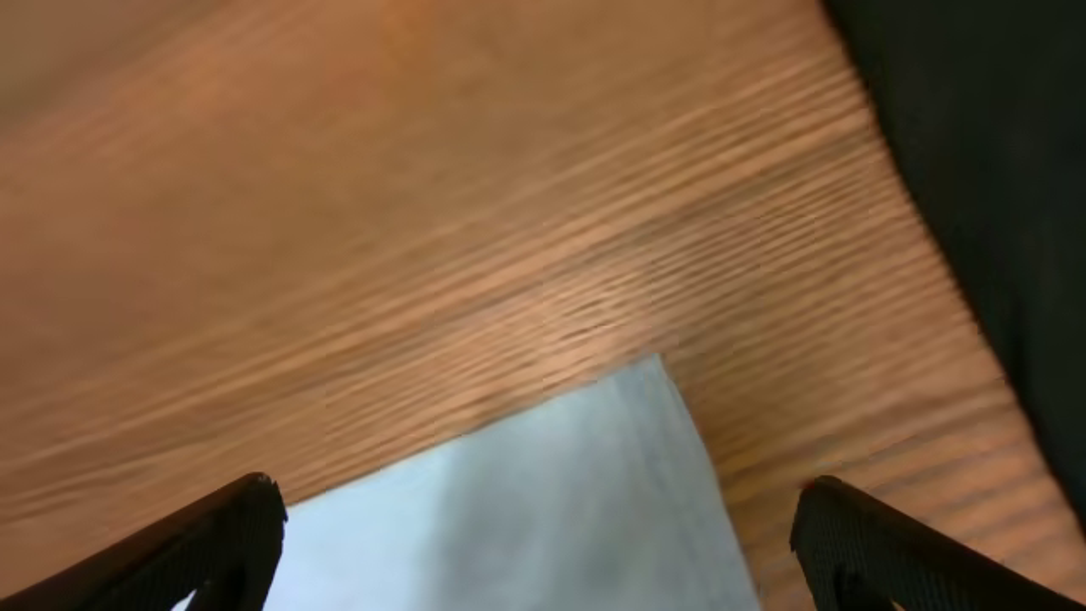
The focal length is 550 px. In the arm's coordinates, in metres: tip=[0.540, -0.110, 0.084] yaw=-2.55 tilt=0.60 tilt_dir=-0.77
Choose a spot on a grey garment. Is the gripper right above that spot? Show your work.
Grey garment: pixel (555, 511)
Going straight down, the gripper lands at: (575, 450)
Error right in the picture ≈ -0.006 m
Error up in the picture ≈ -0.020 m
Picture right, in the arm's axes = (cos(yaw), sin(yaw)) = (cos(-2.55), sin(-2.55)) = (-0.830, -0.558)
Picture up, in the arm's axes = (-sin(yaw), cos(yaw)) = (0.558, -0.830)
Move = error right × picture right + error up × picture up = -0.006 × (-0.830, -0.558) + (-0.020) × (0.558, -0.830) = (-0.006, 0.020) m
Target = tip + move = (0.540, -0.110) + (-0.006, 0.020) = (0.534, -0.090) m
Length of the move = √((-0.006)² + 0.020²) = 0.021 m
Lined up (within 0.02 m)? 0.021 ≥ 0.02, so no
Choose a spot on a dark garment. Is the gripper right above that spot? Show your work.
Dark garment: pixel (971, 65)
Going straight down, the gripper lands at: (575, 450)
Error right in the picture ≈ 0.129 m
Error up in the picture ≈ 0.123 m
Picture right, in the arm's axes = (cos(yaw), sin(yaw)) = (cos(-2.55), sin(-2.55)) = (-0.830, -0.558)
Picture up, in the arm's axes = (-sin(yaw), cos(yaw)) = (0.558, -0.830)
Move = error right × picture right + error up × picture up = 0.129 × (-0.830, -0.558) + 0.123 × (0.558, -0.830) = (-0.038, -0.174) m
Target = tip + move = (0.540, -0.110) + (-0.038, -0.174) = (0.502, -0.284) m
Length of the move = √((-0.038)² + (-0.174)²) = 0.178 m
Lined up (within 0.02 m)? 0.178 ≥ 0.02, so no
